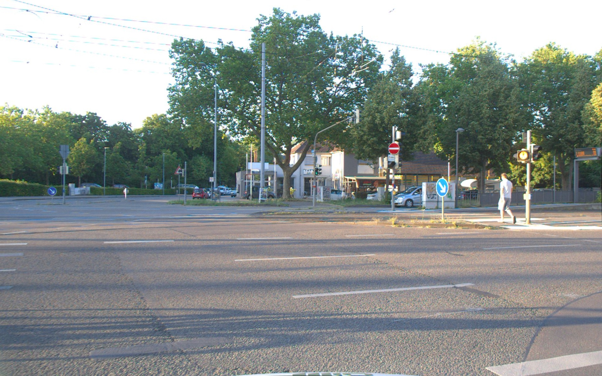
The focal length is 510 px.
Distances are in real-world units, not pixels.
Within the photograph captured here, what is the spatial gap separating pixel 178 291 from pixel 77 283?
1395 mm

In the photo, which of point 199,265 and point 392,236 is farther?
point 392,236

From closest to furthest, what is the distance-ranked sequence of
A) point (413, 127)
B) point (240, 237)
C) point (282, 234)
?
point (240, 237) < point (282, 234) < point (413, 127)

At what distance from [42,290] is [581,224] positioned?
15.9m

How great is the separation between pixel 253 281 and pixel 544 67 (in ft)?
187

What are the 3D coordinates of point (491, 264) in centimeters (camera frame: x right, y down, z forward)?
(312, 127, 851)

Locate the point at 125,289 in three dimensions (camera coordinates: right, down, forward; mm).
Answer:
(-2192, 1214, 6168)

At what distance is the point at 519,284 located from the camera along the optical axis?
275 inches

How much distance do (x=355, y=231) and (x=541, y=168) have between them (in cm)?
6528

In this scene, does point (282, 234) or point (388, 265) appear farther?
point (282, 234)

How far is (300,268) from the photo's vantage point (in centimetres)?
775

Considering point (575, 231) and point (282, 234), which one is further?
point (575, 231)

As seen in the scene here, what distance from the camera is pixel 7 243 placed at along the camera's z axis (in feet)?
31.9

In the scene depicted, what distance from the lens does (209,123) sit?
4809 cm

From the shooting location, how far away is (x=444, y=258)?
9.05m

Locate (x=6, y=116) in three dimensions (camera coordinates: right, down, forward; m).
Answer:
(-44.66, -9.69, 75.38)

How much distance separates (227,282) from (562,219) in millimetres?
15497

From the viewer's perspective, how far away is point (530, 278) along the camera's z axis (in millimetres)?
7438

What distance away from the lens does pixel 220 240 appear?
35.2 ft

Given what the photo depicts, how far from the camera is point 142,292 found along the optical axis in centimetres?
608

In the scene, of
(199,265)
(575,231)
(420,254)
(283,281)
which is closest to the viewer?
(283,281)

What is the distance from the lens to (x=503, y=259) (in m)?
8.99

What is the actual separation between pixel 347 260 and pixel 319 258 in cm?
50
